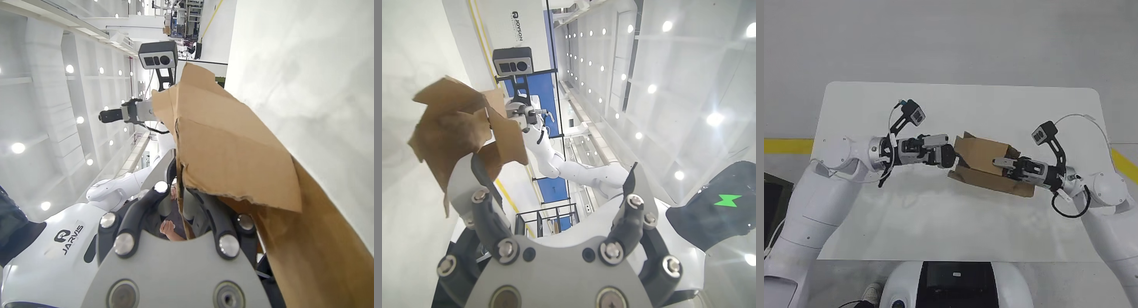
> What's the range from the camera to pixel (692, 183), in meters?
I'd estimate 3.59 m.
> Range to pixel (411, 108), in meters?
About 0.26 m.
> Ranking pixel (679, 141) and pixel (531, 224) by distance from the camera, which comes out farther?
Pixel (679, 141) lies farther out.
> Pixel (472, 61) is how far from the camera, in meters?
About 1.77 m.
> Looking at this photo, is pixel (668, 118) farther from the camera than pixel (695, 43)? Yes or no?
Yes
> From pixel (411, 108), how far is pixel (695, 43), in meters?
Approximately 4.83 m.
